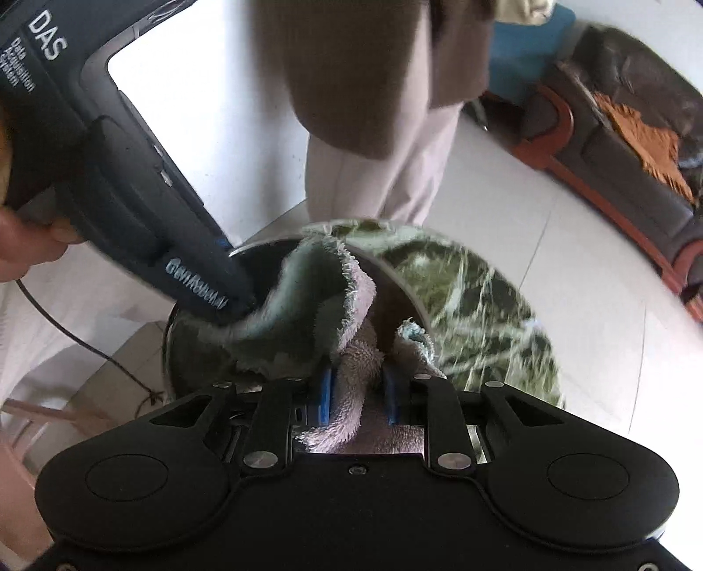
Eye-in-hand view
What depth would a depth sensor at the camera report for the spot at [218, 215]?

25.6 inches

Estimate how far the spot at [505, 100] lies from the spot at [552, 295] in the physical scene.

38.5 inches

Work out whether the spot at [505, 100] or the spot at [564, 428] is the more distant one.

the spot at [505, 100]

Give me the depth of the spot at [552, 295].

33.9 inches

Range to the spot at [264, 438]?

2.5 inches

The spot at [622, 357] — depth?

30.7 inches

Tell me how far into the scene the spot at [604, 232] sits, measured from the camera.

42.8 inches

